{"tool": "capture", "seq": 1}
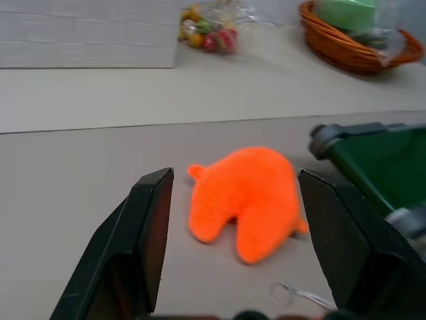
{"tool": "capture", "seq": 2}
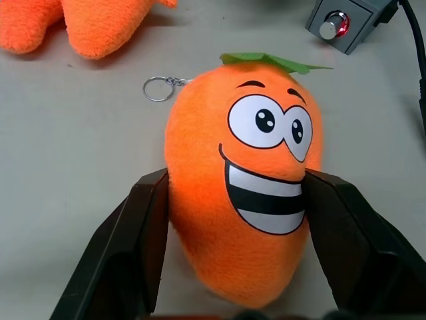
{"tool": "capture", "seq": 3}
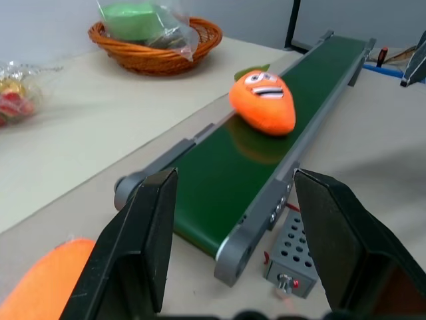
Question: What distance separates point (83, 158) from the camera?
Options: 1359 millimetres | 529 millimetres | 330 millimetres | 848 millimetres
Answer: 330 millimetres

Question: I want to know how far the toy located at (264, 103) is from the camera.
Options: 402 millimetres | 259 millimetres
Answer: 259 millimetres

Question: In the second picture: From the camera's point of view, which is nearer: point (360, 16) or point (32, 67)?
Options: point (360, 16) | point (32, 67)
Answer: point (32, 67)

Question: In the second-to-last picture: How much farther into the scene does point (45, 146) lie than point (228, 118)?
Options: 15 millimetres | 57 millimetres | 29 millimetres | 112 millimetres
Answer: 29 millimetres

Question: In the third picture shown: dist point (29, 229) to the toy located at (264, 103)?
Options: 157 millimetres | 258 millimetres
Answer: 258 millimetres

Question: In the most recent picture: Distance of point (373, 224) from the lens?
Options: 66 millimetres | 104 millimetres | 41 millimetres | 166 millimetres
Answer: 66 millimetres

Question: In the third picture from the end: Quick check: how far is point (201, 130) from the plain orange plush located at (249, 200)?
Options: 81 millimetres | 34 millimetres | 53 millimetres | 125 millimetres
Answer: 125 millimetres

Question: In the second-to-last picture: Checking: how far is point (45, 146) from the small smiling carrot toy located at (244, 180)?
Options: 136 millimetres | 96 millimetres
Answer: 96 millimetres

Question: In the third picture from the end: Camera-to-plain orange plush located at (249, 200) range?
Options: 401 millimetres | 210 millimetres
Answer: 210 millimetres

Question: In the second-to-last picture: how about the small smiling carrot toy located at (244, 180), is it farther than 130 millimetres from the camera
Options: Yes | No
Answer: No

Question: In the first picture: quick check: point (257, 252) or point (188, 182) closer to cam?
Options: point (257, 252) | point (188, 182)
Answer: point (257, 252)

